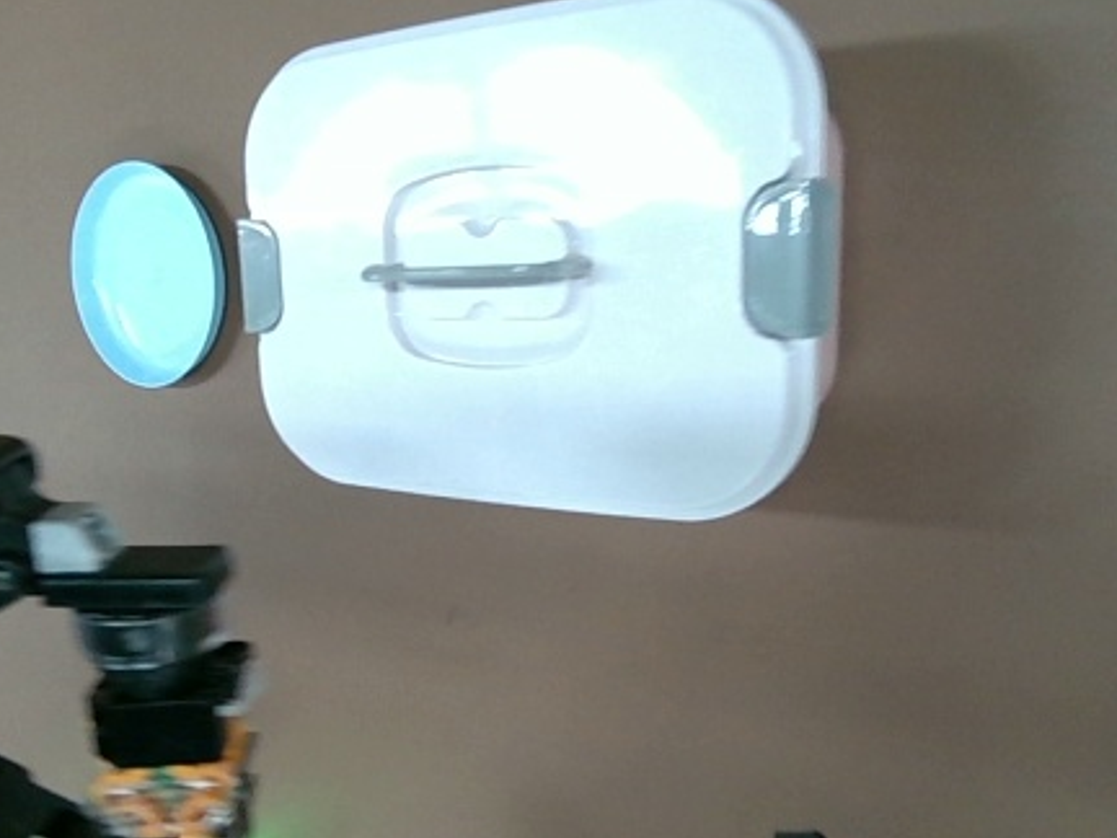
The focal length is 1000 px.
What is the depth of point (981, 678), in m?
0.56
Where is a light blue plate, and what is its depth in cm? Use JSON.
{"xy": [151, 278], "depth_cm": 82.6}
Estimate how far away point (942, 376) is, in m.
0.54
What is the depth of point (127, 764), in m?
0.31
